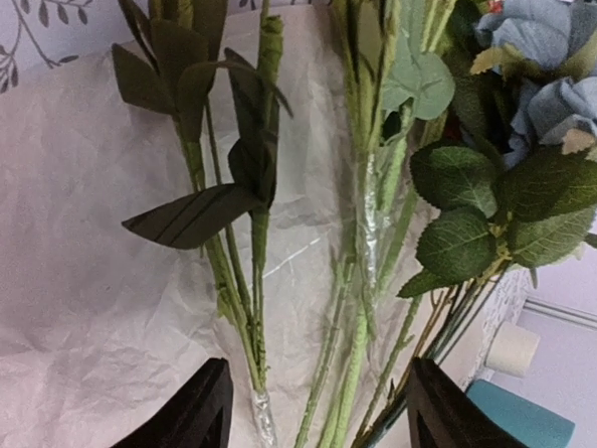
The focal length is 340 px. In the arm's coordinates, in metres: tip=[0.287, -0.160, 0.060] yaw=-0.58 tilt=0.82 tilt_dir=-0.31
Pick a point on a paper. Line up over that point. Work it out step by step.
Paper: pixel (111, 322)
Going straight down, the gripper lands at: (254, 330)
Error right in the image ≈ -0.046 m
Error up in the image ≈ 0.012 m
Image right, in the arm's axes = (cos(yaw), sin(yaw)) = (cos(-0.58), sin(-0.58)) = (0.836, -0.548)
Image up, in the arm's axes = (-sin(yaw), cos(yaw)) = (0.548, 0.836)
Move = error right * image right + error up * image up = -0.046 * (0.836, -0.548) + 0.012 * (0.548, 0.836) = (-0.032, 0.035) m
Goal = tip + move = (0.287, -0.160) + (-0.032, 0.035) = (0.255, -0.125) m
Length of the move = sqrt((-0.032)^2 + 0.035^2) = 0.047 m
Lined up already (within 0.02 m)? 0.047 >= 0.02, so no
